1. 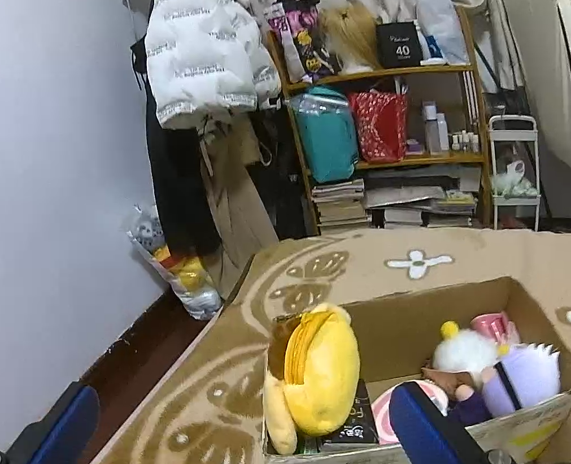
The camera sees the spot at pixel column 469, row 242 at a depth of 0.573m.
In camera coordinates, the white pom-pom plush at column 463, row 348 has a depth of 0.248m.
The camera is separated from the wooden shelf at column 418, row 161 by 1.177m.
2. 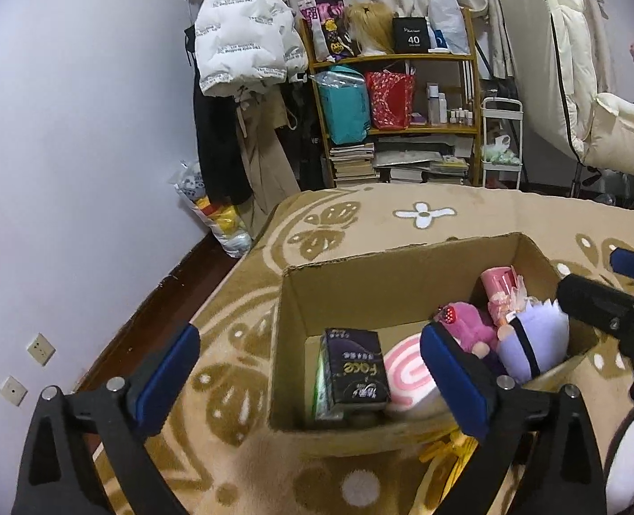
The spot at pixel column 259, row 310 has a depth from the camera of 0.367m.
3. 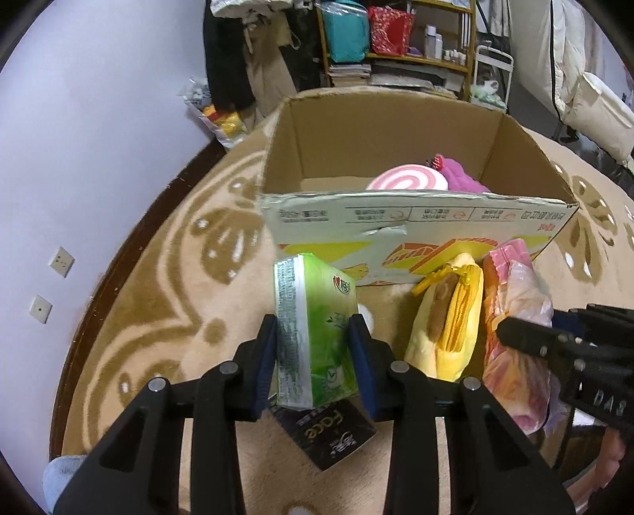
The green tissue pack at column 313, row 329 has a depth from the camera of 0.104m.
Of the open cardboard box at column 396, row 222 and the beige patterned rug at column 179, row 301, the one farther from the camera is the beige patterned rug.
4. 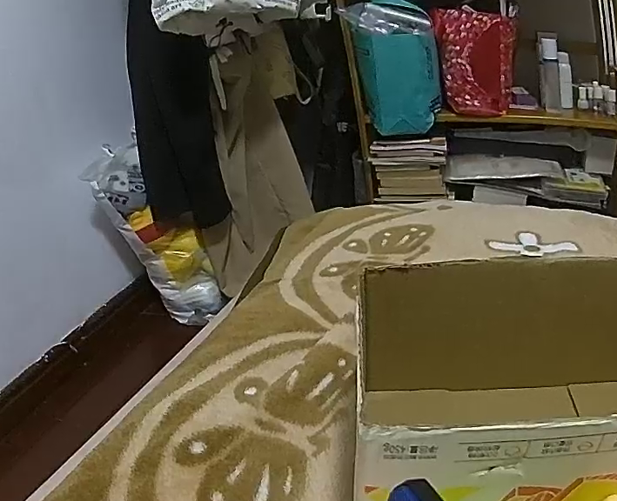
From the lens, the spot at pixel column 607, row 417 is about 0.218m away.
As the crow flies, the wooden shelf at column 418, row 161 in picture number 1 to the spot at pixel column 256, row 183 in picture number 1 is 0.599m.
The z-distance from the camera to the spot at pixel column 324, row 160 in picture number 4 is 1.397m.
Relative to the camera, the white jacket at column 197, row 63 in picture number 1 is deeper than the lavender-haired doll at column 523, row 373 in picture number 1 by 0.669m.
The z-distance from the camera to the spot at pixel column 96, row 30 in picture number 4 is 1.229m.
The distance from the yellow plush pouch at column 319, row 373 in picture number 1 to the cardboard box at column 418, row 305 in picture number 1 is 0.146m.
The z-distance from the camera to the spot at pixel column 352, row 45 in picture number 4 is 1.213m.
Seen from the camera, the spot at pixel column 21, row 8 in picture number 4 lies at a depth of 1.017m.
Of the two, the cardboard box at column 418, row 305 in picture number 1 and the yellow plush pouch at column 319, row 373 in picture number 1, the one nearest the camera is the yellow plush pouch.
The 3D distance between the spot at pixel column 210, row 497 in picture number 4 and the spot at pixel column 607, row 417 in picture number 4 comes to 0.258m.
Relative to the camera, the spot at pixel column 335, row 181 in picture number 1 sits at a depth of 1.256m.
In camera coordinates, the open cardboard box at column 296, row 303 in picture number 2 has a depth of 0.262m.
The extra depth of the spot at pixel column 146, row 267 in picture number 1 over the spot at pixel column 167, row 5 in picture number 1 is 0.437m.
